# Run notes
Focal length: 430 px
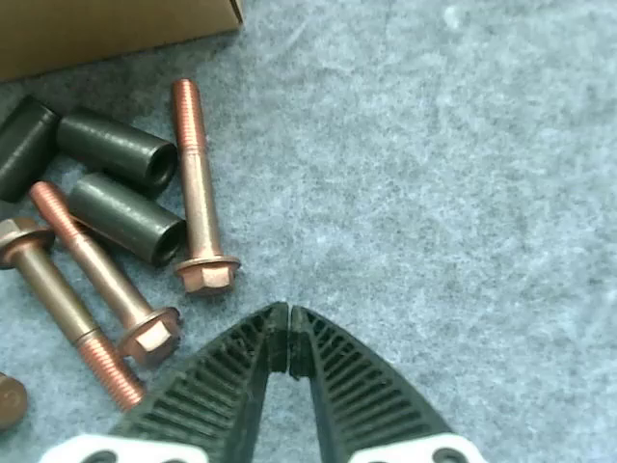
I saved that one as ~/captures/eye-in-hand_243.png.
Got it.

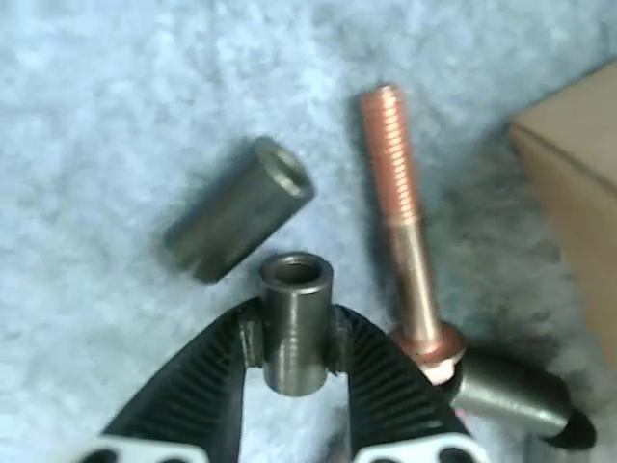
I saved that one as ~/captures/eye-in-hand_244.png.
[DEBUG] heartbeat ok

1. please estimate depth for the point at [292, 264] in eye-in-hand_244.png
The point at [292, 264] in eye-in-hand_244.png has a depth from the camera of 0.110 m.
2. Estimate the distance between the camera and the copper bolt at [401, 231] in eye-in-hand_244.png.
From where the picture was taken, the copper bolt at [401, 231] in eye-in-hand_244.png is about 0.099 m away.
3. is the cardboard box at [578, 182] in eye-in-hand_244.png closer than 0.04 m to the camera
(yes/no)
no
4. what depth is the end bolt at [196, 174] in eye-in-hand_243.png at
From the lens, the end bolt at [196, 174] in eye-in-hand_243.png is about 0.140 m away.
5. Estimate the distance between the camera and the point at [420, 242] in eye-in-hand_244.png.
The point at [420, 242] in eye-in-hand_244.png lies at roughly 0.101 m from the camera.
